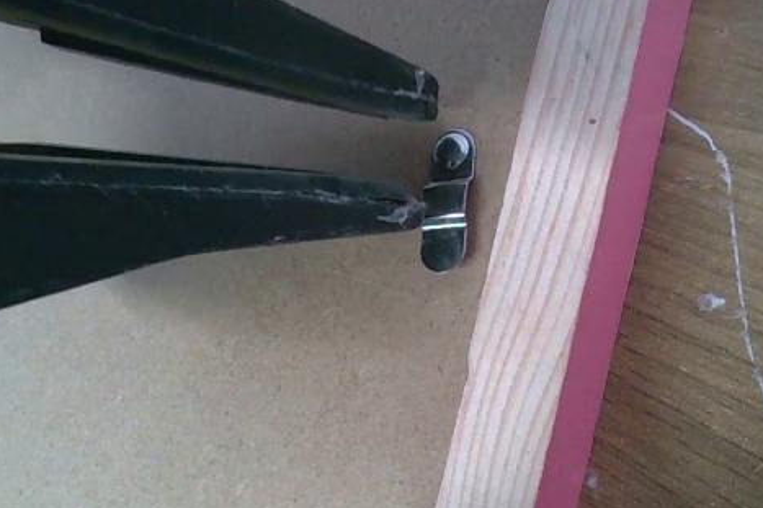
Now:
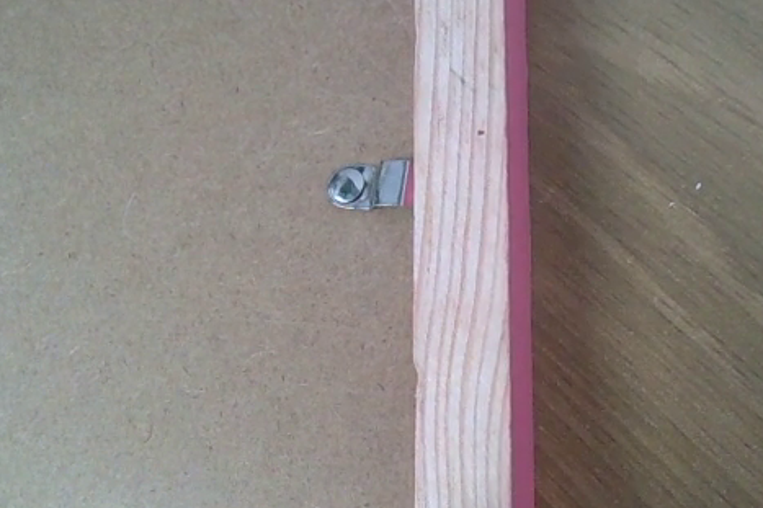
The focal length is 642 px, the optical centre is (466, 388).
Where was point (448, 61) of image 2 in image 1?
moved
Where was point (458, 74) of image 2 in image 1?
moved
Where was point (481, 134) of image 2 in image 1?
moved
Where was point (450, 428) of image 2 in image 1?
moved
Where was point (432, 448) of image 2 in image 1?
moved
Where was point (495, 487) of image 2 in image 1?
moved
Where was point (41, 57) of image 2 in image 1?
out of view
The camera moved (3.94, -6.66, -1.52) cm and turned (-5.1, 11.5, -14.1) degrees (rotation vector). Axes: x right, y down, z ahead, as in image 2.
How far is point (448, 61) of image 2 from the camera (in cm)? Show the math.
Same point in image 1: it moved, so can't triangulate
Estimated depth ≈ 9.6 cm
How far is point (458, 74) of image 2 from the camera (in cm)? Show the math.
Same point in image 1: it moved, so can't triangulate
Estimated depth ≈ 9.5 cm
